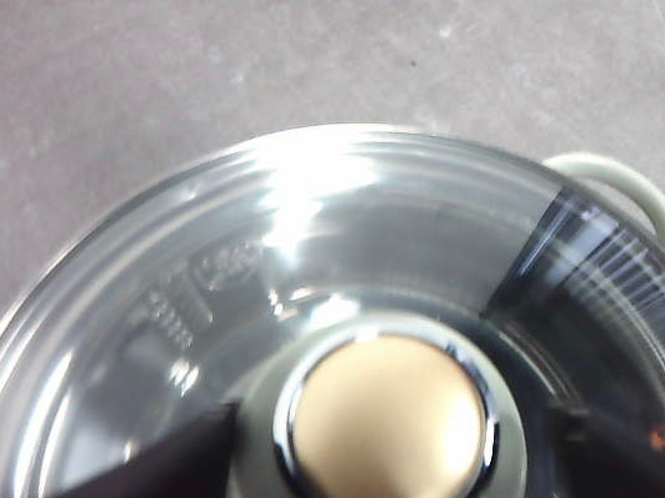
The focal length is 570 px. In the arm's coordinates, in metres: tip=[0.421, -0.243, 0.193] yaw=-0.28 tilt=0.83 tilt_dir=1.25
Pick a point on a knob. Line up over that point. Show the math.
Knob: pixel (388, 431)
Going straight down, the gripper lands at: (396, 414)
Error right in the image ≈ -0.002 m
Error up in the image ≈ -0.007 m
Image right, in the arm's axes = (cos(yaw), sin(yaw)) = (cos(-0.28), sin(-0.28)) = (0.961, -0.276)
Image up, in the arm's axes = (-sin(yaw), cos(yaw)) = (0.276, 0.961)
Move = error right × image right + error up × image up = -0.002 × (0.961, -0.276) + (-0.007) × (0.276, 0.961) = (-0.004, -0.006) m
New position = tip + move = (0.421, -0.243) + (-0.004, -0.006) = (0.417, -0.249) m
Length of the move = √((-0.004)² + (-0.006)²) = 0.007 m
Lined up to begin with (within 0.02 m)? 0.007 < 0.02, so yes
